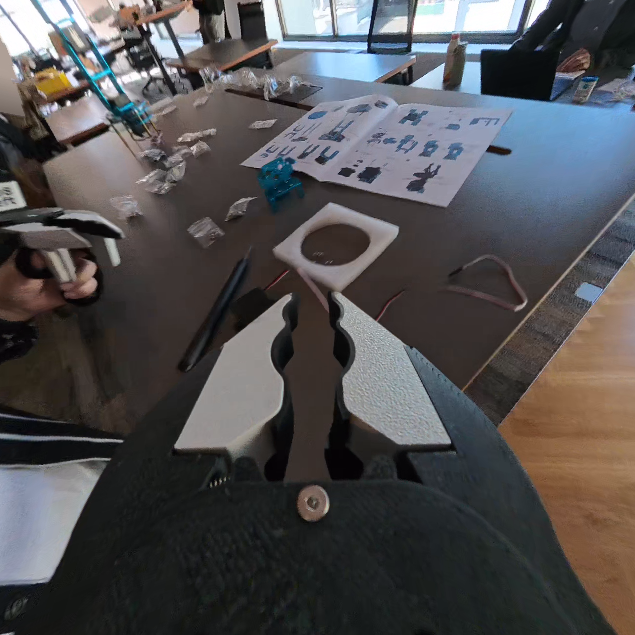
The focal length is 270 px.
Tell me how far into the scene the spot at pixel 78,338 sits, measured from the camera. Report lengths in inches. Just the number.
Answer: 72.8
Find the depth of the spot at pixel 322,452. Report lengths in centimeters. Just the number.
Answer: 21.8
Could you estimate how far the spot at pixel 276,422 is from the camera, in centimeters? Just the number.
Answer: 7.0
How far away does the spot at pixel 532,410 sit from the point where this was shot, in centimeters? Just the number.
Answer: 112.9
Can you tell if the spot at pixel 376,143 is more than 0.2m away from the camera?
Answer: yep
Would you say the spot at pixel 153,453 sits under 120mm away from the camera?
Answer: yep
